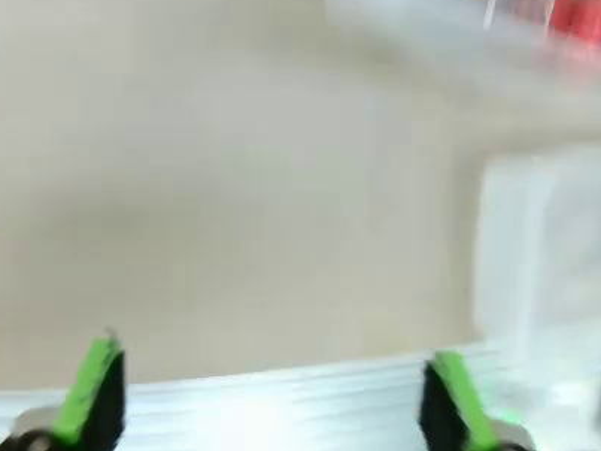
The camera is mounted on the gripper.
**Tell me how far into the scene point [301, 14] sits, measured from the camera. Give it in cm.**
38.2 centimetres.

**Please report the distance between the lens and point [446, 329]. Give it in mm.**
493 millimetres.

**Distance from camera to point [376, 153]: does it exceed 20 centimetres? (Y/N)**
Y.

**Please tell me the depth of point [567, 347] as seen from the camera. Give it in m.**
0.541 metres.

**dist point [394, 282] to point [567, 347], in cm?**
24.5 centimetres.

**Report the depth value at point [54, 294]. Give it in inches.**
14.9 inches.

